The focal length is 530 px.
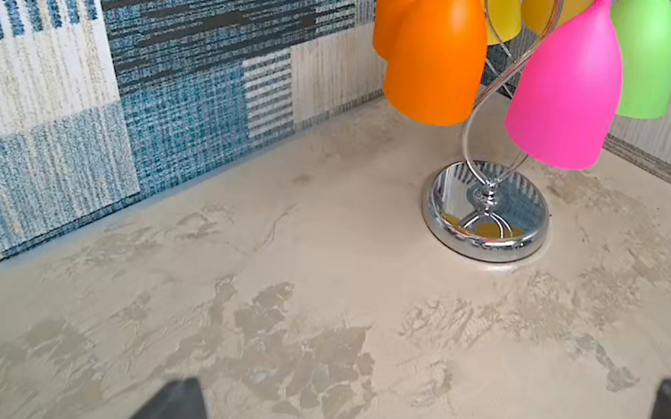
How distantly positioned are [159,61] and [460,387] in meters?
0.431

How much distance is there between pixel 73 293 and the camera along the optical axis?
54.4cm

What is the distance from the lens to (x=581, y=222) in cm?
60.6

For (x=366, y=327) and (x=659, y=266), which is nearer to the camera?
(x=366, y=327)

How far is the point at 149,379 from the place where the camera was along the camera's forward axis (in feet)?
1.581

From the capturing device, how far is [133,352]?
0.500 metres

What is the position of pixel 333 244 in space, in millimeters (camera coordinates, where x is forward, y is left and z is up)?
(585, -2, -30)

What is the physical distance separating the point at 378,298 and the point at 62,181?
33.8 cm

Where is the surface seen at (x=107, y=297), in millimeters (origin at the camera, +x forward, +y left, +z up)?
(541, 197, -66)

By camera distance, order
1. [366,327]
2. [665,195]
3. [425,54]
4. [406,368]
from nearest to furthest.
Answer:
[425,54] → [406,368] → [366,327] → [665,195]

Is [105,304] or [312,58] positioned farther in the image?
[312,58]

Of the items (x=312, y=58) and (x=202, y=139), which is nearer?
(x=202, y=139)

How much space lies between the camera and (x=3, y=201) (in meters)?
0.572

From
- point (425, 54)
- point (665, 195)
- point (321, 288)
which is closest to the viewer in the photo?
point (425, 54)

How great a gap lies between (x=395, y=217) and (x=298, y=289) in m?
0.139

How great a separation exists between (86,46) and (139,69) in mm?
56

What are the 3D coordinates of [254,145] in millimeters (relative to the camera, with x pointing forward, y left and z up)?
(735, 103, 85)

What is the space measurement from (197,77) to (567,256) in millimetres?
460

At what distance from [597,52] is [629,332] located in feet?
0.912

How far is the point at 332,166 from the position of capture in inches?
26.89

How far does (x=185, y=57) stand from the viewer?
611 millimetres

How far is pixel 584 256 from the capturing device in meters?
0.568

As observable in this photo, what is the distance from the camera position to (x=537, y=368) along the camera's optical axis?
1.559ft
